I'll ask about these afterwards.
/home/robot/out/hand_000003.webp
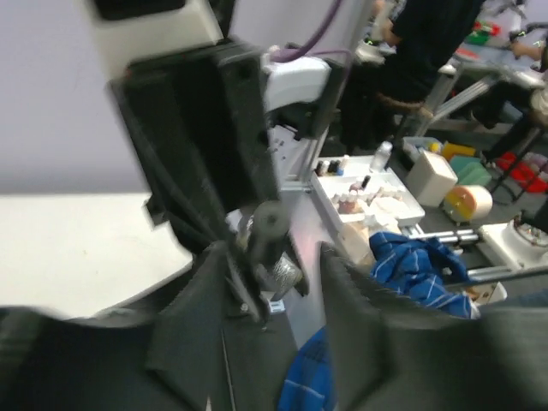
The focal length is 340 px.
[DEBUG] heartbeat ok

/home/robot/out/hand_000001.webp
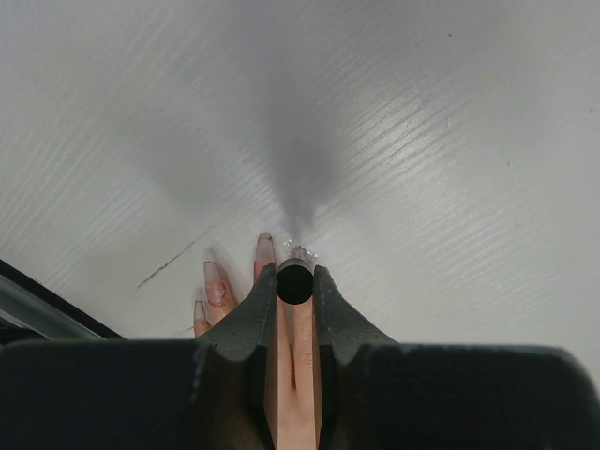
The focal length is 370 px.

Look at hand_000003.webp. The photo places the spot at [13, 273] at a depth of 23.9 inches.
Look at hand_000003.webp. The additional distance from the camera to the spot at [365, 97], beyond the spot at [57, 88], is 54.9 inches.
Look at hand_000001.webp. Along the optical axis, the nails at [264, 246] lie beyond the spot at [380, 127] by 1.3 inches.
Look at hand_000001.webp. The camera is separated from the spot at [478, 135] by 5.6 inches.
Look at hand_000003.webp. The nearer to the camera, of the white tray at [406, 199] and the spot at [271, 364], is the spot at [271, 364].
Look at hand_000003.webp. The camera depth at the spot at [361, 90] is 79.9 inches.
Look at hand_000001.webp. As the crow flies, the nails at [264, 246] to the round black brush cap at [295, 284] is 1.5 inches.
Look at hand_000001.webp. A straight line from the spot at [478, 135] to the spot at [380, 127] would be 1.5 inches long.
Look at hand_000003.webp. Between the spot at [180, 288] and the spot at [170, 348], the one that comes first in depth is the spot at [170, 348].
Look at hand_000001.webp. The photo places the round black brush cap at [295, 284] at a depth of 5.7 inches.
